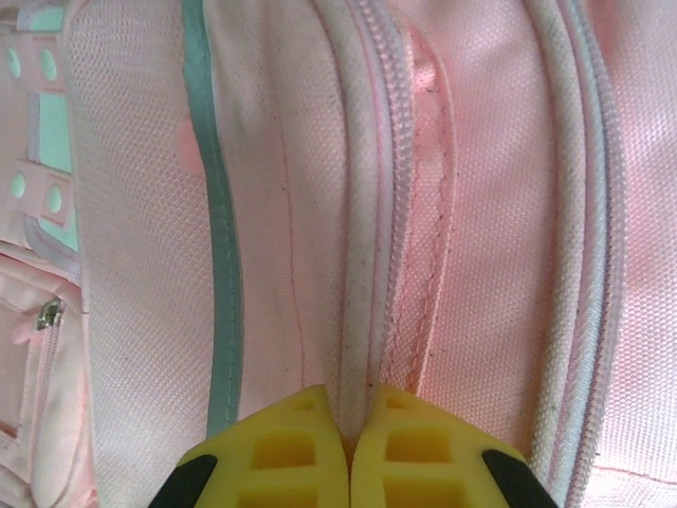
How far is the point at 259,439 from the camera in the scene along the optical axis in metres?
0.068

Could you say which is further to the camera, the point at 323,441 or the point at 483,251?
the point at 483,251

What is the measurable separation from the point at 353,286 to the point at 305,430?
0.086 ft

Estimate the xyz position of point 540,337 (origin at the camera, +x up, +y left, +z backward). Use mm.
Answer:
(-18, -44, -90)

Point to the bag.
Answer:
(476,212)

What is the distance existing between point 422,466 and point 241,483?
26mm

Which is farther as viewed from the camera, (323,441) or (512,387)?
(512,387)

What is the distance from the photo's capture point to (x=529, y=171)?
0.093m

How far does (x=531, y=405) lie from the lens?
3.57 inches

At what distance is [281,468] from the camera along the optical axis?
0.060 metres

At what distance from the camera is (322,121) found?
7.1 cm

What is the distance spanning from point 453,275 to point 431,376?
24 mm

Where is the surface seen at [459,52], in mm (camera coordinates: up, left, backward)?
(47, -27, -95)

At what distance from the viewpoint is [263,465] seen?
6.7cm

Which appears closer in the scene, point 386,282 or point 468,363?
point 386,282

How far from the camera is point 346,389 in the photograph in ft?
0.237

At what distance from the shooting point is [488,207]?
9.5cm

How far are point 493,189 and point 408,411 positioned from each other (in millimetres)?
53
